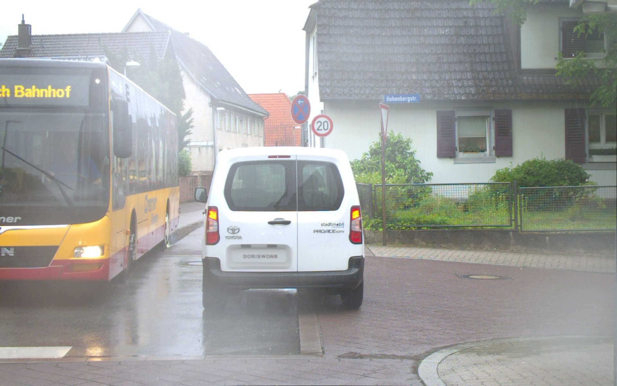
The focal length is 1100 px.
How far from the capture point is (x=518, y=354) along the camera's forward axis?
32.8 feet

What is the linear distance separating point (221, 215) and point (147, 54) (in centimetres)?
4542

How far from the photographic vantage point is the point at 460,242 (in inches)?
790

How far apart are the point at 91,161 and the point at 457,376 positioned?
20.9ft

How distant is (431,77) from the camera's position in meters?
30.2

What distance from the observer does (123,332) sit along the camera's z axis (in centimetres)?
1266

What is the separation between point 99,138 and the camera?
12503 millimetres

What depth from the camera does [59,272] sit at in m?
12.4

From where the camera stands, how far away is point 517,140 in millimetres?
29743

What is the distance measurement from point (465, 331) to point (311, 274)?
1.71 m

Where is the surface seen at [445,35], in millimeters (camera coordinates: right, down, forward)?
(3918, -4302, 31068)

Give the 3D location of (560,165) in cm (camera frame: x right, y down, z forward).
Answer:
(628, -58, 2716)

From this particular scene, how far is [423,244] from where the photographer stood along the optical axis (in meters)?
20.2

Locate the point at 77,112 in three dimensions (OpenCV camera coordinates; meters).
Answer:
(-2.60, -0.87, 12.50)

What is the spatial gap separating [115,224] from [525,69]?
20.0 m

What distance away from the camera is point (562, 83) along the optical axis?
29982mm

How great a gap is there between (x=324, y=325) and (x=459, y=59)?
20.3 metres

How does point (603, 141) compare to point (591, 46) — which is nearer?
point (591, 46)

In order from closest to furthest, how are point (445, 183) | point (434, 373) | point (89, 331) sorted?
point (434, 373) < point (89, 331) < point (445, 183)

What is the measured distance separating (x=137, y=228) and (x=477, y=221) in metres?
11.7

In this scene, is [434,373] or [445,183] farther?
[445,183]

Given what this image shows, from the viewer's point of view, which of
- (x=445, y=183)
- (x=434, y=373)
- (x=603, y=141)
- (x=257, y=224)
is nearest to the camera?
(x=434, y=373)

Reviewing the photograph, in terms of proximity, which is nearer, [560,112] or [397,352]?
[397,352]
